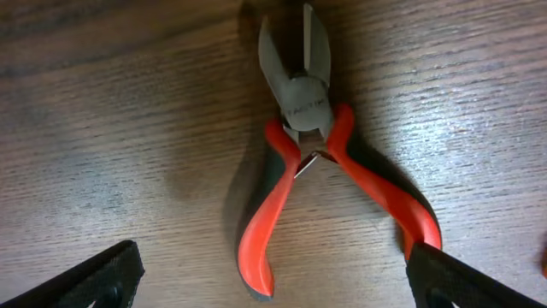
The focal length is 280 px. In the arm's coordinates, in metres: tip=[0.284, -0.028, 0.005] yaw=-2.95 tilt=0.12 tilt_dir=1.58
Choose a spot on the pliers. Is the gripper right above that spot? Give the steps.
Pliers: at (299, 89)
Spot straight below the gripper: (270, 245)
Gap right in the image ≈ 0.007 m
Gap up in the image ≈ 0.057 m
Image right, in the arm's axes = (cos(yaw), sin(yaw)) = (cos(-2.95), sin(-2.95)) = (-0.982, -0.190)
Image up, in the arm's axes = (-sin(yaw), cos(yaw)) = (0.190, -0.982)
Move = gap right × image right + gap up × image up = 0.007 × (-0.982, -0.190) + 0.057 × (0.190, -0.982) = (0.004, -0.057) m
Target = tip + move = (0.284, -0.028) + (0.004, -0.057) = (0.288, -0.085) m
Length of the move = √(0.004² + (-0.057)²) = 0.057 m
Lined up (within 0.02 m)? 0.057 ≥ 0.02, so no
